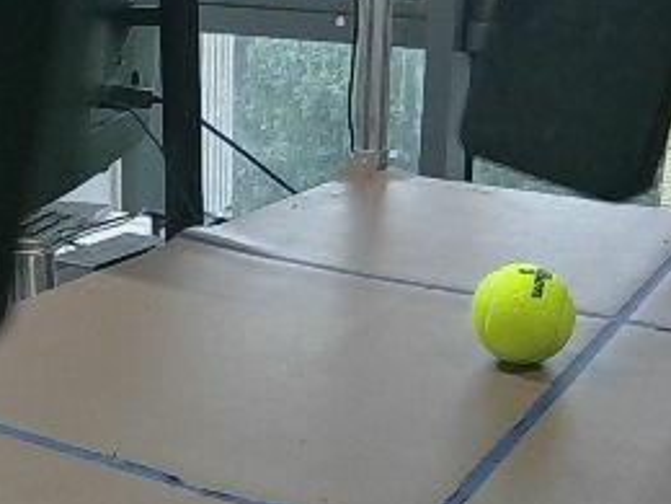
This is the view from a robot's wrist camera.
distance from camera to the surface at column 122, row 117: 1.271 m
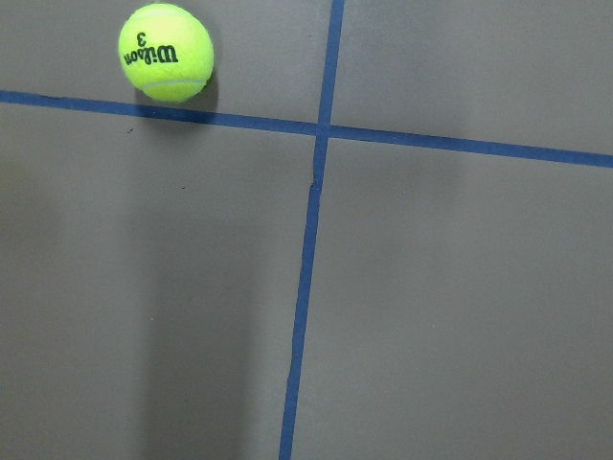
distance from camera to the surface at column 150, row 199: 0.368 m
